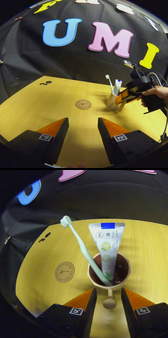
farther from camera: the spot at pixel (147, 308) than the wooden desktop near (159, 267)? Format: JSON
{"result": false}
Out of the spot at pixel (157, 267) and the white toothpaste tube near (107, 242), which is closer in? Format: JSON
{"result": "white toothpaste tube near (107, 242)"}
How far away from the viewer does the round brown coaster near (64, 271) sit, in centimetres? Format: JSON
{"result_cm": 28.4}
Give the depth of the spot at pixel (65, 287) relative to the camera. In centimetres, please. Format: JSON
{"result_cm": 24.6}
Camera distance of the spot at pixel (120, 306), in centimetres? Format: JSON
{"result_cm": 14.5}
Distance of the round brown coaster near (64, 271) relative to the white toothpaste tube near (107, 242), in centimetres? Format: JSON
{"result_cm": 22.6}
